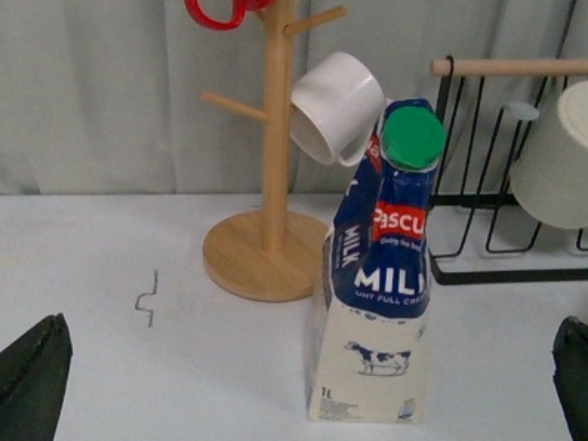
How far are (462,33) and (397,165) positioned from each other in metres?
0.310

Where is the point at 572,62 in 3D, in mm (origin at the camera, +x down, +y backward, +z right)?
(-130, -497, 228)

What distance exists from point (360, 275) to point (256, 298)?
0.608ft

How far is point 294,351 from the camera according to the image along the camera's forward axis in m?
0.449

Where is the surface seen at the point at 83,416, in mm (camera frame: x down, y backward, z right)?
(131, -388, -140)

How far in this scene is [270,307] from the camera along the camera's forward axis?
0.487m

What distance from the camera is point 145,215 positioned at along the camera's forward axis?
0.590m

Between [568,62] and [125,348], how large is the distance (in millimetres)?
421

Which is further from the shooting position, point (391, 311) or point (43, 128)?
point (43, 128)

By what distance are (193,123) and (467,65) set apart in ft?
0.811

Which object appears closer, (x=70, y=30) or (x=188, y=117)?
(x=70, y=30)

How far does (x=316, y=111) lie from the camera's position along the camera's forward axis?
1.493 feet

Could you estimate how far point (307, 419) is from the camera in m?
0.399

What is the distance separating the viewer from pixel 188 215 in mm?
593

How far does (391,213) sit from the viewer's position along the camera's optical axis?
30.2cm

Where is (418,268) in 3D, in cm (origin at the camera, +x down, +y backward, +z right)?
(2.5, -31.3, 6.4)

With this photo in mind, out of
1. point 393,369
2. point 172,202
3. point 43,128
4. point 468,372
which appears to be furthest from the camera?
point 172,202

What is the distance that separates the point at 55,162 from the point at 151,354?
24.9 centimetres

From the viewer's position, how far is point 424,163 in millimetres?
288

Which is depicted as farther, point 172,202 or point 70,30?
point 172,202

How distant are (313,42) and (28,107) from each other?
0.881 feet

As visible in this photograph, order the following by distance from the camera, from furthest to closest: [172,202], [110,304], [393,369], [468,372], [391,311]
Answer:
[172,202] > [110,304] > [468,372] > [393,369] > [391,311]

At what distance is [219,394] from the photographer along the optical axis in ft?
1.351
